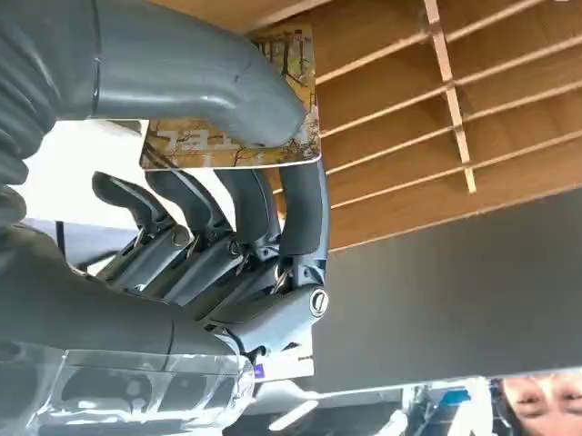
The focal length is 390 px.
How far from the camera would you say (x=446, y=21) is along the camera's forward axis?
5.49 inches

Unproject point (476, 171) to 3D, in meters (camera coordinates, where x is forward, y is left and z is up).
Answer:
(0.216, -0.102, 0.026)

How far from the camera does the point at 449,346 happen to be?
0.282 meters

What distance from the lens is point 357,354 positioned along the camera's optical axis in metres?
0.316

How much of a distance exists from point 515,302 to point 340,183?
0.513 feet

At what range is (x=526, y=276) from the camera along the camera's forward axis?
0.274 m

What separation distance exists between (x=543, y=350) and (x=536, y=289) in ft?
0.133

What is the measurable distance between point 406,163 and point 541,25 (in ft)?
0.274

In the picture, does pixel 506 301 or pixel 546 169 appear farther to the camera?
pixel 506 301

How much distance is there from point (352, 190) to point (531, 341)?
0.529 feet

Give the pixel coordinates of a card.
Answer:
[213,155]

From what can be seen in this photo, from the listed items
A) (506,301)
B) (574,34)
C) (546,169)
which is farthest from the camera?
(506,301)

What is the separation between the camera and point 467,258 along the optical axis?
0.302 metres

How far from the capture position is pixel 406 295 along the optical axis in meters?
0.316

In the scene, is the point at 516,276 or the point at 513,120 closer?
the point at 513,120

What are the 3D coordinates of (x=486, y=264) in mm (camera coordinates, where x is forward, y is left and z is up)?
(292, -147, -35)

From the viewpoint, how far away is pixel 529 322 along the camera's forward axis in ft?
0.856

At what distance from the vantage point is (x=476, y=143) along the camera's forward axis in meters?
0.191
